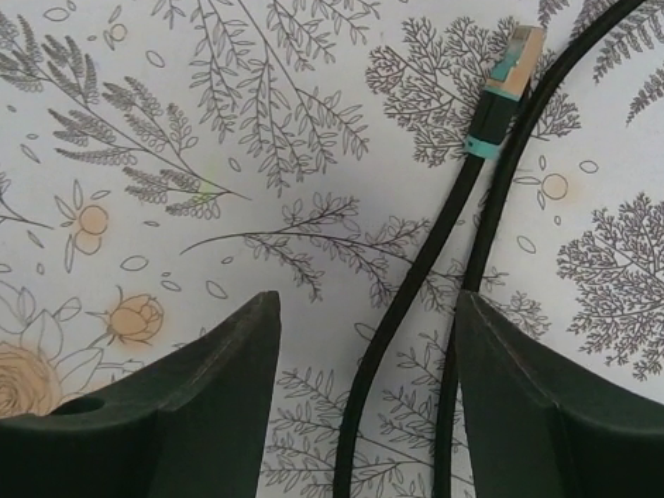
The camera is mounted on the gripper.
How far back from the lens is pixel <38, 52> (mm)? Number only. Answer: 203
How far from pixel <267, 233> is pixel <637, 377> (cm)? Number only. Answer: 14.0
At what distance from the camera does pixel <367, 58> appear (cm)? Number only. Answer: 19.3
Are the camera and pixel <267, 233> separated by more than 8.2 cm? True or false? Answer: True.
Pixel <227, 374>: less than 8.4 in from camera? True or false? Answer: True.
